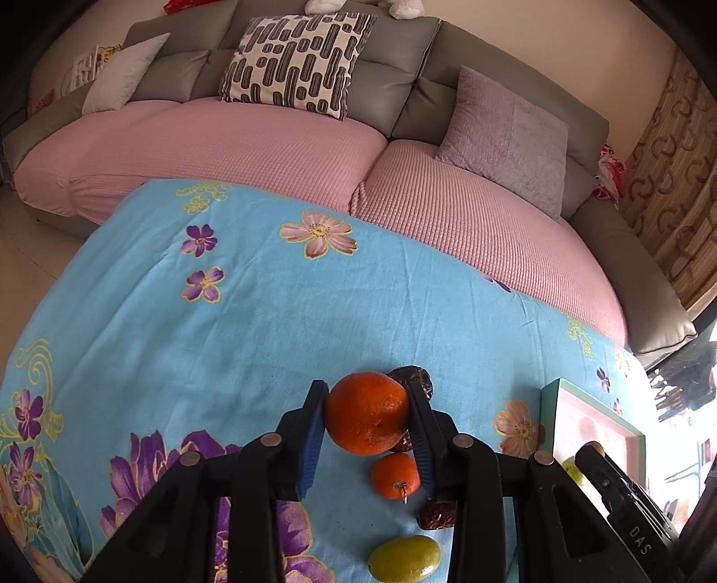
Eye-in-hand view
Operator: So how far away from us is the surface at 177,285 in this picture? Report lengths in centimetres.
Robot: Approximately 21.7 cm.
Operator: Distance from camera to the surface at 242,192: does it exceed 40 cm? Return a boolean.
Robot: false
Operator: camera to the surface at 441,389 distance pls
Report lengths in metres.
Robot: Looks like 0.243 m.
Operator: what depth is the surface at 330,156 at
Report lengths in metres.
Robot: It's about 0.461 m away.
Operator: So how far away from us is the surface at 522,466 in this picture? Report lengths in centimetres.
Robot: The surface at 522,466 sits about 6.5 cm away.
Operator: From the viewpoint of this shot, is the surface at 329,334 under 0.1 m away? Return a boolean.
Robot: false
